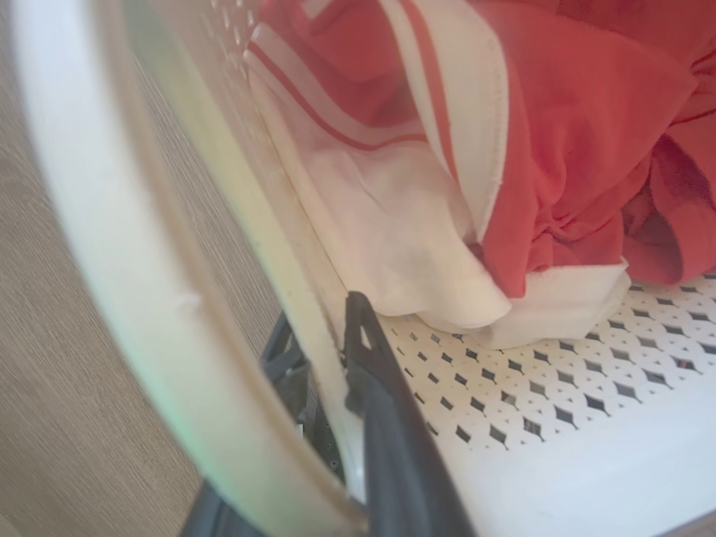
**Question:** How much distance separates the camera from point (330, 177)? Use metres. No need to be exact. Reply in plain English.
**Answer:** Relative to the camera, point (330, 177) sits at a depth of 0.15m.

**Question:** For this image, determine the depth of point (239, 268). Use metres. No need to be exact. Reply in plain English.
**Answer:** From where the picture was taken, point (239, 268) is about 0.38m away.

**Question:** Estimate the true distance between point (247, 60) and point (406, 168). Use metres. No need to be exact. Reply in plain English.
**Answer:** The actual distance between point (247, 60) and point (406, 168) is close to 0.07m.

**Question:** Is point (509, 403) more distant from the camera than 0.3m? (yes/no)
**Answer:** No

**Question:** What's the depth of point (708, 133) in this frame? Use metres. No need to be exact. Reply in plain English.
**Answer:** The photo places point (708, 133) at a depth of 0.15m.

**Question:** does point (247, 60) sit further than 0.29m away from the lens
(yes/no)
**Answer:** No

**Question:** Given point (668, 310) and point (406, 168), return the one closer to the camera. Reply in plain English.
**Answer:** Checking point (668, 310) against point (406, 168), the one with less depth is point (406, 168).

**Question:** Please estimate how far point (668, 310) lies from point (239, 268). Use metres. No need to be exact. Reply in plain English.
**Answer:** The 3D distance between point (668, 310) and point (239, 268) comes to 0.34m.

